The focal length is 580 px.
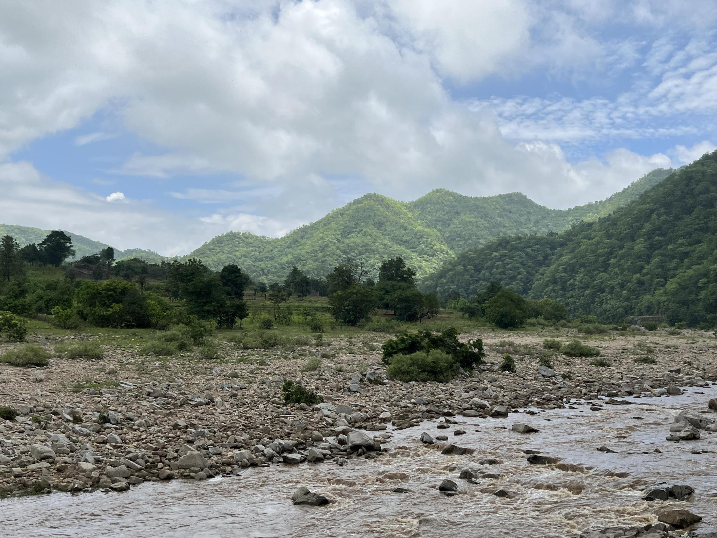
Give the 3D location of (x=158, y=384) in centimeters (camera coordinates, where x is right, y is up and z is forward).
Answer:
(-825, -483, 2469)

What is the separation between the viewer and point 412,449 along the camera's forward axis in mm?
16452

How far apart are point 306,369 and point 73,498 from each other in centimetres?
1954

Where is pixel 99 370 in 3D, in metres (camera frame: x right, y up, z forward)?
(-12.61, -4.97, 29.24)

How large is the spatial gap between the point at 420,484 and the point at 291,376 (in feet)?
55.5

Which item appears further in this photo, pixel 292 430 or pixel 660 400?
pixel 660 400

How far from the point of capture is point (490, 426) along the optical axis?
20.1 metres

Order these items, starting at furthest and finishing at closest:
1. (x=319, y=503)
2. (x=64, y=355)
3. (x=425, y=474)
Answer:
(x=64, y=355) > (x=425, y=474) > (x=319, y=503)

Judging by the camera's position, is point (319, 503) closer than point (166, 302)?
Yes

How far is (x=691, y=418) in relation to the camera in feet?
64.6

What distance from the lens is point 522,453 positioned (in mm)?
15964

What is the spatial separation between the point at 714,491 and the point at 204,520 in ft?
34.5

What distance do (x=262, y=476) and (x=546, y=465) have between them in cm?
709

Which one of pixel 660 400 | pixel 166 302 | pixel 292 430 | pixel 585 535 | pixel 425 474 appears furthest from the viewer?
pixel 166 302

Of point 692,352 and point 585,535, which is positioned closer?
point 585,535

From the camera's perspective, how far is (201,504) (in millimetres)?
11789

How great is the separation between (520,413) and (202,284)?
130ft

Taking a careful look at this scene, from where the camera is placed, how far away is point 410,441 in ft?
57.5

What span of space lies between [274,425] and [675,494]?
1109 cm

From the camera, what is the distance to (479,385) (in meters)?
28.3

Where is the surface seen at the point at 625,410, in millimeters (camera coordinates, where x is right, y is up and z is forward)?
(11146, -5903, 23728)

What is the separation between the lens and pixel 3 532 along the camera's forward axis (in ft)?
33.7

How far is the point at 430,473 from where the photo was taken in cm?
1405
